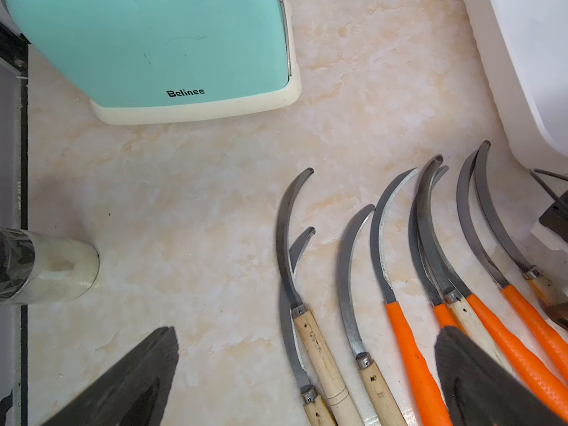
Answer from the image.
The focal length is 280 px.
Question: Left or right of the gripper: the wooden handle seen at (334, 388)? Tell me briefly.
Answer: Right for the wooden handle seen at (334, 388).

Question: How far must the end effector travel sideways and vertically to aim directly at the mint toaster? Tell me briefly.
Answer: 0.13 m to the left and 0.09 m up.

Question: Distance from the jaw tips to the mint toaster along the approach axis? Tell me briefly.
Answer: Roughly 0.23 m ahead of the tips.

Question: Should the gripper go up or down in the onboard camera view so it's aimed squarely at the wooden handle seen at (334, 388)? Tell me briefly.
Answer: Needs to go down.

